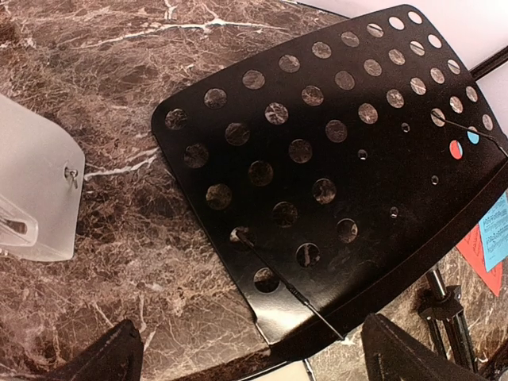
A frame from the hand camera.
the plate at <317, 159> along-axis offset from the jaw tips ... 17.4cm
claw tip to the metronome at <36, 198> distance ... 16.0cm
in-plane offset from the gripper axis to the plate at <317, 159> ... right: 6.2cm, then up: 1.5cm
